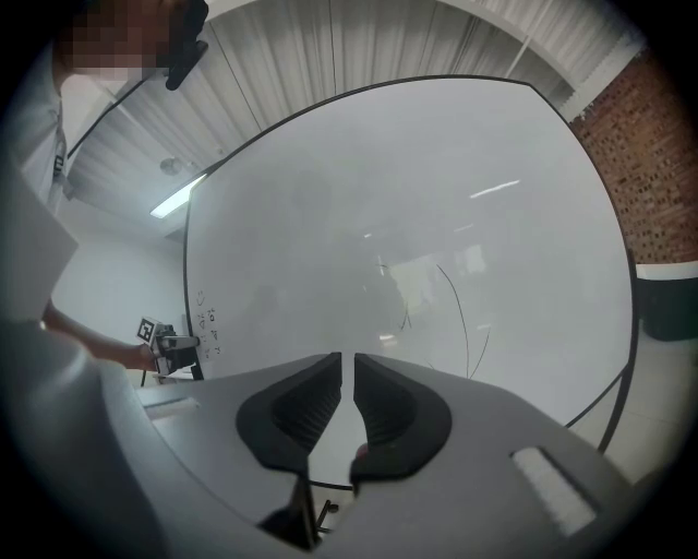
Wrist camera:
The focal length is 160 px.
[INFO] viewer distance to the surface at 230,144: 111.7 centimeters
